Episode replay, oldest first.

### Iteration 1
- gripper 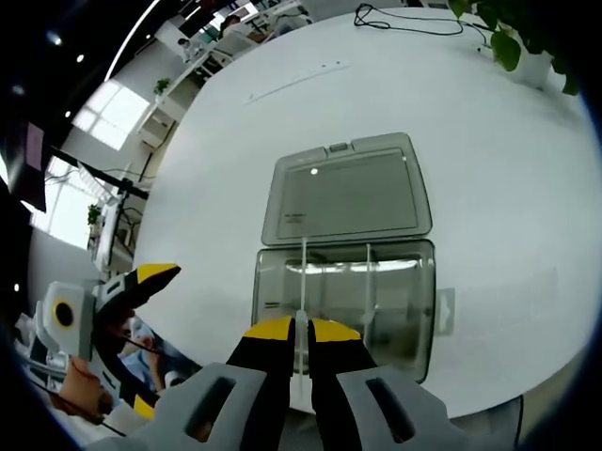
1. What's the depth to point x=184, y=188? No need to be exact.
43 cm
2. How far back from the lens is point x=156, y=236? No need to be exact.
44 cm
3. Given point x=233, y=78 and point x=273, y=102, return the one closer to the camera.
point x=273, y=102

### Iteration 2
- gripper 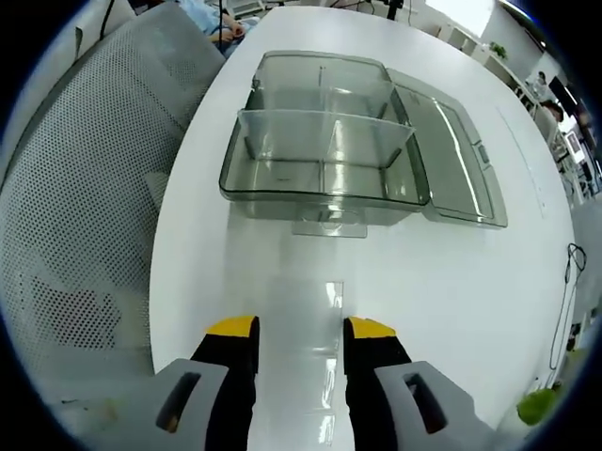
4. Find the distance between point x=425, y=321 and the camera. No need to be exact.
12 cm

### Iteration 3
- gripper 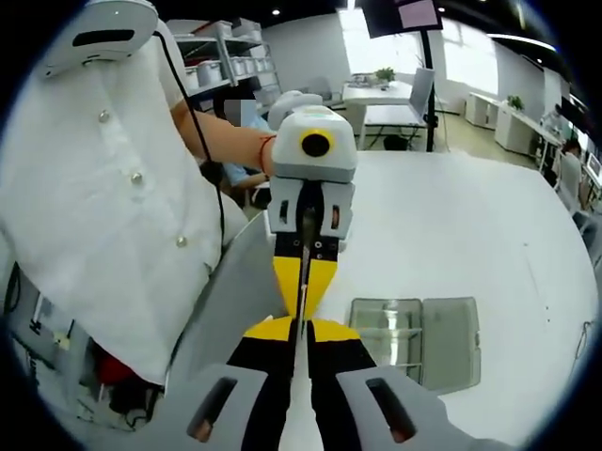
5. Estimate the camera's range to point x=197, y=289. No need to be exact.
21 cm
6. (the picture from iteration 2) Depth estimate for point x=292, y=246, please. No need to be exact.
13 cm
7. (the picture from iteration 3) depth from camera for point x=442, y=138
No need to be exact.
226 cm
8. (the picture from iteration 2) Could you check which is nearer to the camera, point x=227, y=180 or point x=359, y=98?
point x=227, y=180
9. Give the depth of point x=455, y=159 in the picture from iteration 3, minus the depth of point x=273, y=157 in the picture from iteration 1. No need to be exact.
29 cm
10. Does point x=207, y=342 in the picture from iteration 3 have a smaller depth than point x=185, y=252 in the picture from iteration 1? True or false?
true
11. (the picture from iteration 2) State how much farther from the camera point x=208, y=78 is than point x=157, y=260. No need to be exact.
7 cm
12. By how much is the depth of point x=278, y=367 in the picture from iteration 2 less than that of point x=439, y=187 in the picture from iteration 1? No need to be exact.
6 cm
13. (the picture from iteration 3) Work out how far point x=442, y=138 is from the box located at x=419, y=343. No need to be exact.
326 cm
